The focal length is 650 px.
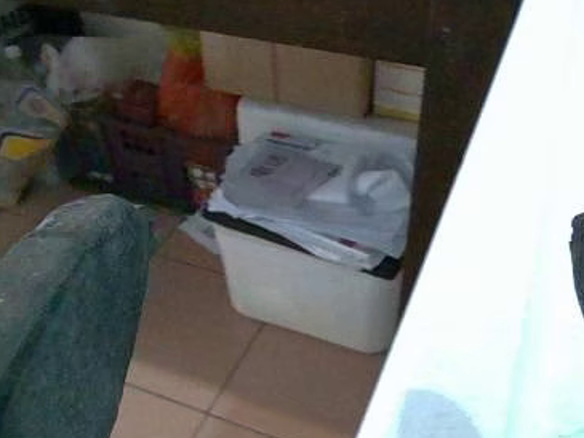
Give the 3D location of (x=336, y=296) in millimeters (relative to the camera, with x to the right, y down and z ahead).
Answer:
(70, 115, 974)

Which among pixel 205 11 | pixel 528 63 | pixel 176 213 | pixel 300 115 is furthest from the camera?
pixel 176 213

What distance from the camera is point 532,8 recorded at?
36.1 cm

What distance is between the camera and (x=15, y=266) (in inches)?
2.93

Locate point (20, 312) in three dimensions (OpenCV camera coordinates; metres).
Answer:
(-0.027, 0.009, 0.067)

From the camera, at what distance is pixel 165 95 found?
4.086ft

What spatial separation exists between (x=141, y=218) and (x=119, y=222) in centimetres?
1.2

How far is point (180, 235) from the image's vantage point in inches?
51.21

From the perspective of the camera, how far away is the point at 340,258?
0.900m

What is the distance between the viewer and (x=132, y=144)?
1312 millimetres

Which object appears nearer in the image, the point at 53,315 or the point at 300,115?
the point at 53,315

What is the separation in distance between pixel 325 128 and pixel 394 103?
0.397 ft

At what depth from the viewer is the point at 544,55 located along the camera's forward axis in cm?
30.9

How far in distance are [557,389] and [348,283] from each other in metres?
0.794

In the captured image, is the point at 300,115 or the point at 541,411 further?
the point at 300,115

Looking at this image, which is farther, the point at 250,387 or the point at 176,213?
the point at 176,213

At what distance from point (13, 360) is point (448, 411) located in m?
0.108

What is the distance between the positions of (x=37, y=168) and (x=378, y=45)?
3.400 ft

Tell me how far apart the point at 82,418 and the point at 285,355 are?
1000 mm

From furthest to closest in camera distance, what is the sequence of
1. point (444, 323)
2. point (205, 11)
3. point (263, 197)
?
point (263, 197)
point (205, 11)
point (444, 323)

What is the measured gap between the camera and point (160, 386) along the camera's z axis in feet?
3.367

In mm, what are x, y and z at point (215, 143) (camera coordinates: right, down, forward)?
(-140, -144, 1227)

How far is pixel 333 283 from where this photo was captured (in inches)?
37.61
